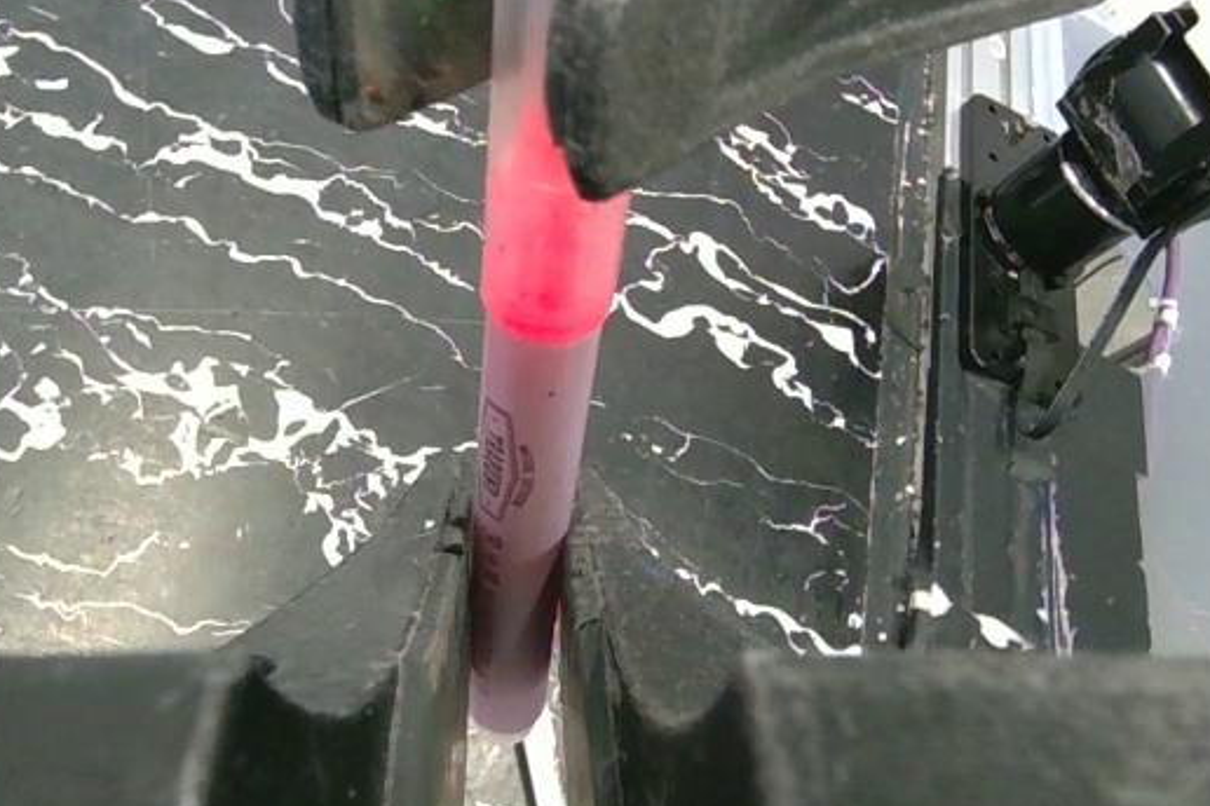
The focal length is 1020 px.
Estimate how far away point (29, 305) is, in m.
0.34
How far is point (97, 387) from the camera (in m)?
0.34
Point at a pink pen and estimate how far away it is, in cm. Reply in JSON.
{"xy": [552, 233], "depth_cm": 8.3}
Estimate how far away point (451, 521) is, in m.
0.11
